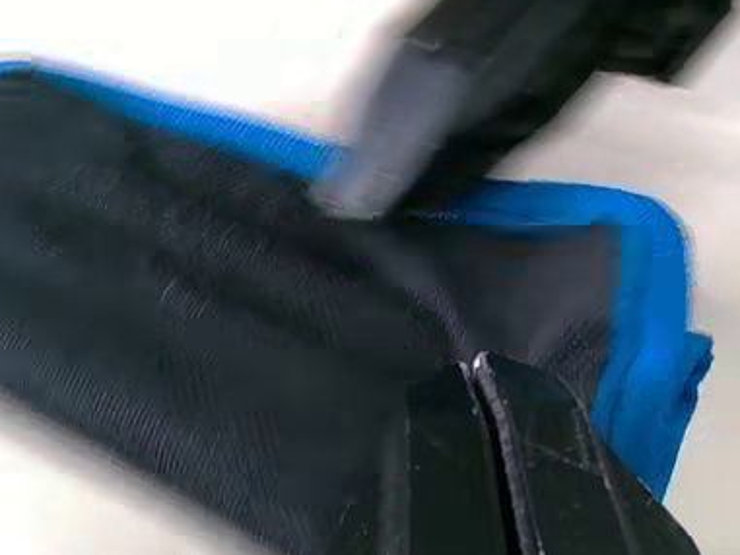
> In terms of distance to the camera, which is greater: the black fabric located at (169, 319) or the surface at (129, 140)? Tell me briefly.
Probably the surface at (129, 140).
> In this picture, how far from the camera is the surface at (437, 43)? Answer in a sentence.
It's roughly 120 mm from the lens.
> how far away is the surface at (401, 309) from the camera in this shot
Tell me briefly.
Roughly 129 mm.
> How far does the camera sit from the surface at (443, 315)? Answer in a sentence.
It's about 127 mm away.
> Q: distance between the black fabric located at (169, 319) and the surface at (437, 43)? Tell me briefly.
64 mm or so.
> Is the surface at (41, 259) nearer to the camera than the surface at (422, 45), or the other way round? Answer in a sentence.
The surface at (422, 45) is the nearer one.
